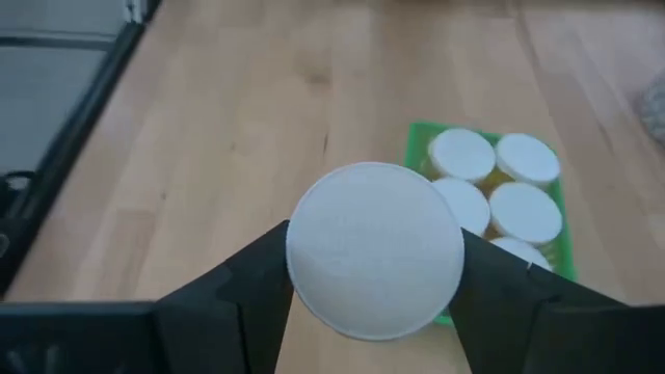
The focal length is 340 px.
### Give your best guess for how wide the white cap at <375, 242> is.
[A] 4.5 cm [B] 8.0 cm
A

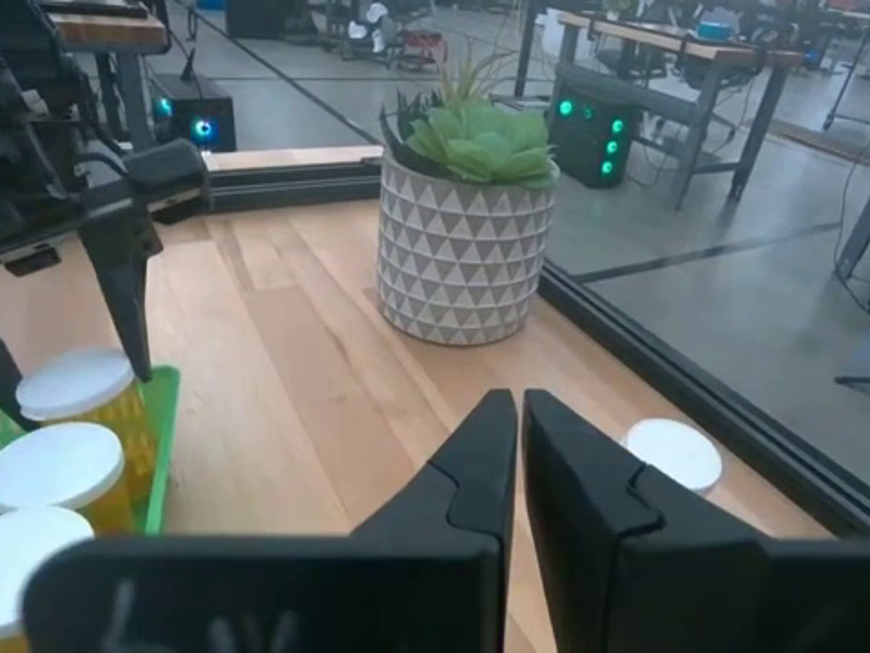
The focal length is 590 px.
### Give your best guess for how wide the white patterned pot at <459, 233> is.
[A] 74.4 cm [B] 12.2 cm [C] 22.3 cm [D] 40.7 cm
B

